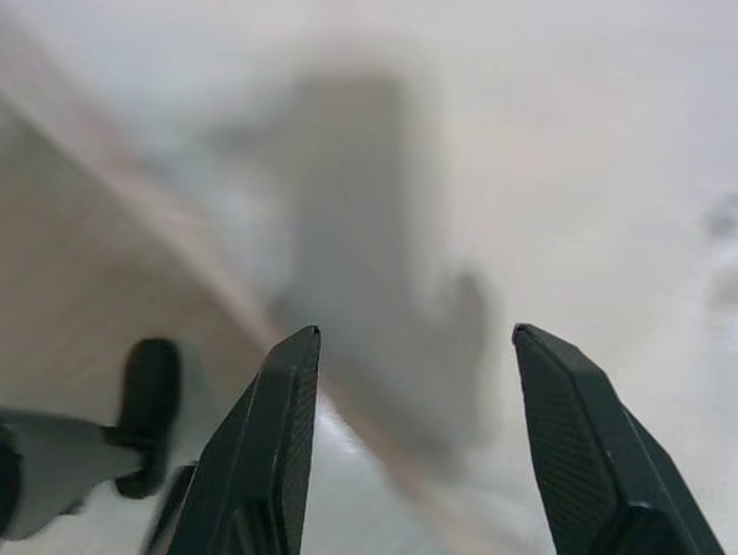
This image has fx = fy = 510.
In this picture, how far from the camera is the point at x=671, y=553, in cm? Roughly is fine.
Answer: 6
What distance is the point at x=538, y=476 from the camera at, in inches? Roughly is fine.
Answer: 4
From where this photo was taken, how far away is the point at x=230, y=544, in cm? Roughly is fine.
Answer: 6
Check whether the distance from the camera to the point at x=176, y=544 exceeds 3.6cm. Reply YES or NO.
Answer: YES.
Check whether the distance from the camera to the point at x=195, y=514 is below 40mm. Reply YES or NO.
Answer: NO.
